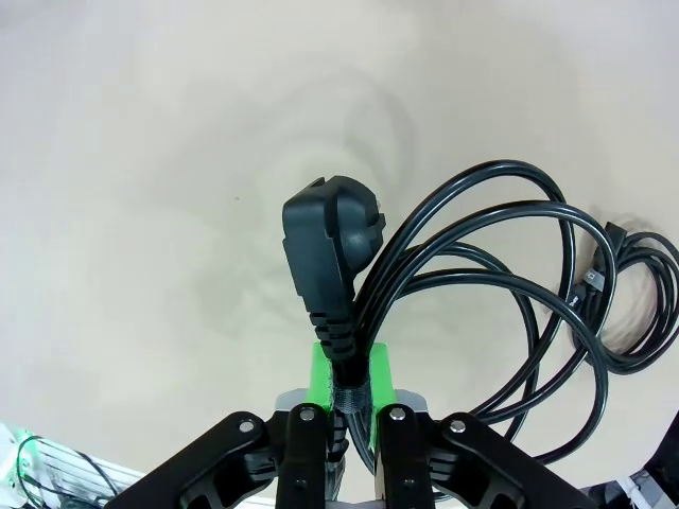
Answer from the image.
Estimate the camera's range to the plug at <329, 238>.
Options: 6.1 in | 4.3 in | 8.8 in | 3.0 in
4.3 in
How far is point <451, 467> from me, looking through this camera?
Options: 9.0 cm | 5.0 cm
9.0 cm
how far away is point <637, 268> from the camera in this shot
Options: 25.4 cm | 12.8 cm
25.4 cm
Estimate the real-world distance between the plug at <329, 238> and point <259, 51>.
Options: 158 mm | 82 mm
158 mm
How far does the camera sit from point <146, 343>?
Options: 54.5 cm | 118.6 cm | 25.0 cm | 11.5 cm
25.0 cm
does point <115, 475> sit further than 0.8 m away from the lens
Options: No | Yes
No
